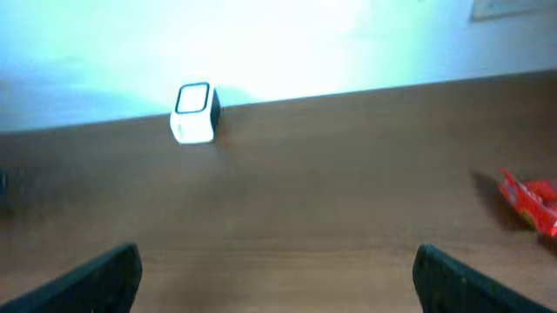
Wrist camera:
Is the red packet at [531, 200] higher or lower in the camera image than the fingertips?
higher

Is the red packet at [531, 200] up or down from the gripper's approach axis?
down

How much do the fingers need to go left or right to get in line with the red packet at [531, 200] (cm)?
right: 32.1

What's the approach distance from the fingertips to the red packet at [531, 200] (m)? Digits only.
0.228

